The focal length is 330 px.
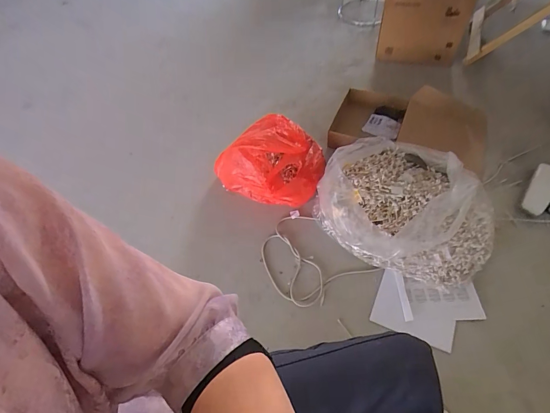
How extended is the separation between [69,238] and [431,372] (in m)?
0.519

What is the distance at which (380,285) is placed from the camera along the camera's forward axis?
1015mm

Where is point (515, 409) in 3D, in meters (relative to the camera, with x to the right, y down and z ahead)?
(0.573, 0.484, 0.789)

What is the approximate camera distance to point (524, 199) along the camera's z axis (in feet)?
3.674

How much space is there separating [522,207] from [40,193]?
4.417 ft

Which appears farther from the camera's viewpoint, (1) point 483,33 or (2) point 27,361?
(1) point 483,33

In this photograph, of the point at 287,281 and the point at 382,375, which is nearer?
the point at 382,375

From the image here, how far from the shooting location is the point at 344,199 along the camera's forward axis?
103.5cm

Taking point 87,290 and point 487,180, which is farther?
point 487,180

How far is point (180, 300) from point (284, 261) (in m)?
0.855

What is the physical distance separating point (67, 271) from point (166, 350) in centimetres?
9.3

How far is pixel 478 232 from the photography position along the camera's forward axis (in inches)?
36.18

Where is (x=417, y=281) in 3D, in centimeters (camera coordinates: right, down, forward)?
(44.2, 23.2, 102.8)

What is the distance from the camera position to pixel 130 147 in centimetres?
145.1

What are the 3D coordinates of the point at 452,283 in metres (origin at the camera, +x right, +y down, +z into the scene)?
(0.516, 0.222, 0.961)

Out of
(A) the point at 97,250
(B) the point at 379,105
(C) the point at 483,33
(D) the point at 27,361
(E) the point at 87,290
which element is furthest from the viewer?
(C) the point at 483,33

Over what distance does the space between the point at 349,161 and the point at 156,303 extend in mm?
989

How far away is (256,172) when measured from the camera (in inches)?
45.16

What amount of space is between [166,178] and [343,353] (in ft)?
3.742

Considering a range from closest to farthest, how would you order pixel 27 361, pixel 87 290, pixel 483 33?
pixel 27 361, pixel 87 290, pixel 483 33

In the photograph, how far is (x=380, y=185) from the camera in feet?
3.394

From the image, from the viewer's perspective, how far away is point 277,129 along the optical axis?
1.252 meters

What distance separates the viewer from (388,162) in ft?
3.865
